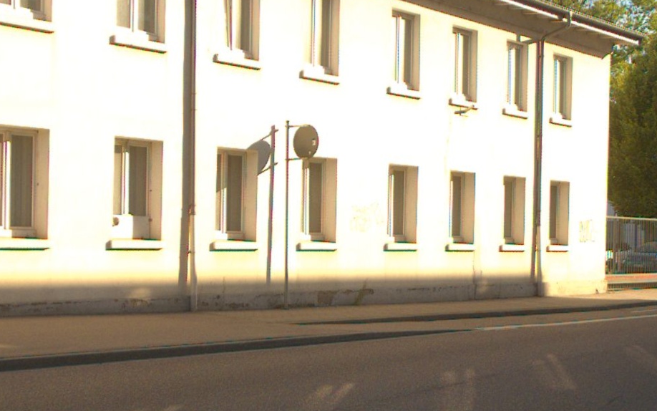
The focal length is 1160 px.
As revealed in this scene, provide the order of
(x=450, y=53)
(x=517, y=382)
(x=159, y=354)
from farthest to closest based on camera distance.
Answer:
(x=450, y=53) → (x=159, y=354) → (x=517, y=382)

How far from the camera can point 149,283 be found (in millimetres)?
18453

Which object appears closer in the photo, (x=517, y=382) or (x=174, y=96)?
(x=517, y=382)

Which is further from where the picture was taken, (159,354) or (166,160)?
(166,160)

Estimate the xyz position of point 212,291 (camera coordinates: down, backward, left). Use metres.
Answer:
(1.39, -19.53, 1.96)

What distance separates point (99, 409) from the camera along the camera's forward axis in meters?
9.71

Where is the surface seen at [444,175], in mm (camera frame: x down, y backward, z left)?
(-629, -24798, -2491)

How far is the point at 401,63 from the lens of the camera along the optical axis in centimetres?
2396

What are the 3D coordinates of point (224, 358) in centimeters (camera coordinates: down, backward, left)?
(171, -1355, 122)

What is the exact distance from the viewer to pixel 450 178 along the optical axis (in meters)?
25.1

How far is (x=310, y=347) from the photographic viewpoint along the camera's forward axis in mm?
15114

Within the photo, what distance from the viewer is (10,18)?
647 inches

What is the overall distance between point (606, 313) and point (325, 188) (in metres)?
6.55

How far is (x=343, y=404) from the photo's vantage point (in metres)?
10.5

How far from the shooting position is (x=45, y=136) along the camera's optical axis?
17188 millimetres

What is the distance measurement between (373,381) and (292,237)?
29.7ft

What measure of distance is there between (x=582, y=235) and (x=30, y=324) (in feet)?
58.2

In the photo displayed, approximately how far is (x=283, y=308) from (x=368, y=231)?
293 cm

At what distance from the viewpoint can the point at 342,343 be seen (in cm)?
1572

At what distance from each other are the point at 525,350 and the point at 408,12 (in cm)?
1009

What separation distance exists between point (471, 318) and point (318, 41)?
5726 mm

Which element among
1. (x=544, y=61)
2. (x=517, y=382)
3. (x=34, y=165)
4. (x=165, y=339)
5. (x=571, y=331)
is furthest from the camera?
(x=544, y=61)

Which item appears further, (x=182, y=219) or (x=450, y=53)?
(x=450, y=53)
